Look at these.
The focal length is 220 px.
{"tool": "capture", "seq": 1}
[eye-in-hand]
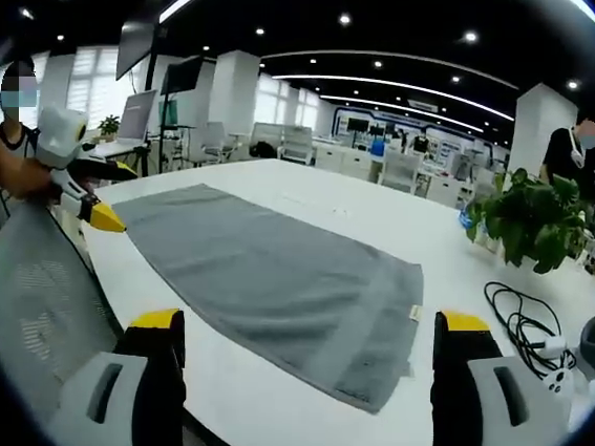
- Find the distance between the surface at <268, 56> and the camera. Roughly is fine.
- 13 feet
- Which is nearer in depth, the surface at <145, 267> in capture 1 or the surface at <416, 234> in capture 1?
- the surface at <145, 267> in capture 1
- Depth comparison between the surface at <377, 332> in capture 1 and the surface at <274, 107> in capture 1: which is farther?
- the surface at <274, 107> in capture 1
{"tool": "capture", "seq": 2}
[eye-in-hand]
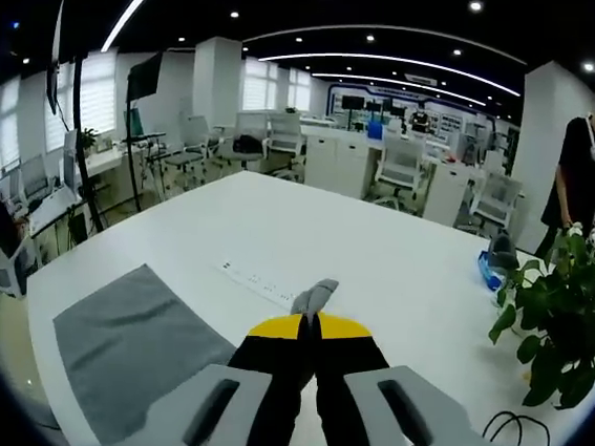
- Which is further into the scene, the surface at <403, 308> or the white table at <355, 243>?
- the white table at <355, 243>
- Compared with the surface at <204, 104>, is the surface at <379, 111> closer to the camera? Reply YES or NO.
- NO
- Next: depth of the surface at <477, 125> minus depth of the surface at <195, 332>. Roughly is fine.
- 12 feet
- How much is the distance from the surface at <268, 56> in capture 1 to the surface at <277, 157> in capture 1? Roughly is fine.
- 10 feet
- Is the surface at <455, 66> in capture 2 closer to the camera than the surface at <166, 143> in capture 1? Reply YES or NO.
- NO
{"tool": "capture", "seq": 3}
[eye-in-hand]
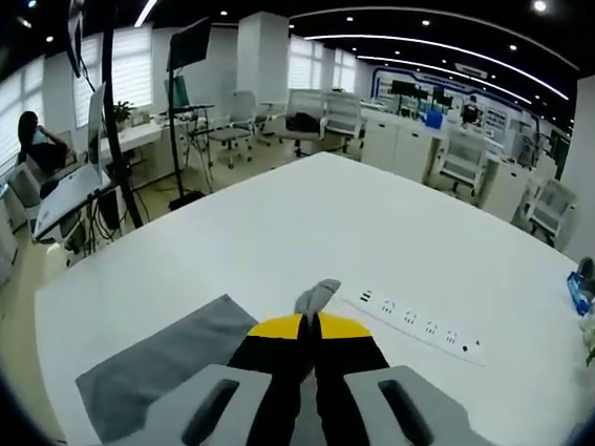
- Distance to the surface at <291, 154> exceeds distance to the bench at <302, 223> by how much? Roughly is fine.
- 8 feet
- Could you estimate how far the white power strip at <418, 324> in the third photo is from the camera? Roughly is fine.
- 1 foot
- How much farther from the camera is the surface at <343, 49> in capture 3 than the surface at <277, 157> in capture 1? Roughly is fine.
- 8 feet
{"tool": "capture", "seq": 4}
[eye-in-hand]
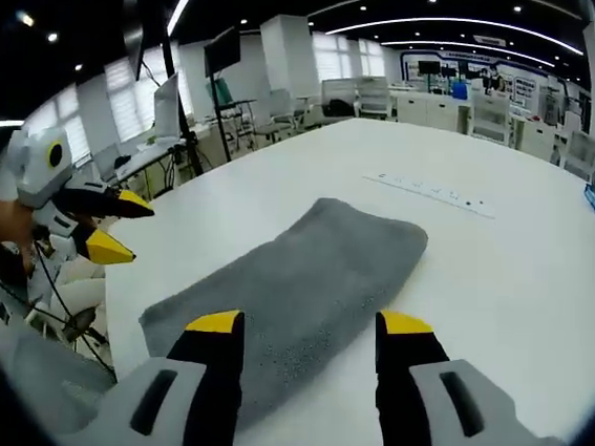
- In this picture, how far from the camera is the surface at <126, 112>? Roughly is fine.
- 10 feet
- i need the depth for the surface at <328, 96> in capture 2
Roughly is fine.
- 19 feet
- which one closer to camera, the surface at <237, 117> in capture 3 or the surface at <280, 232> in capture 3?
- the surface at <280, 232> in capture 3
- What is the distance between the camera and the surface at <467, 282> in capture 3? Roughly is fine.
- 1 foot
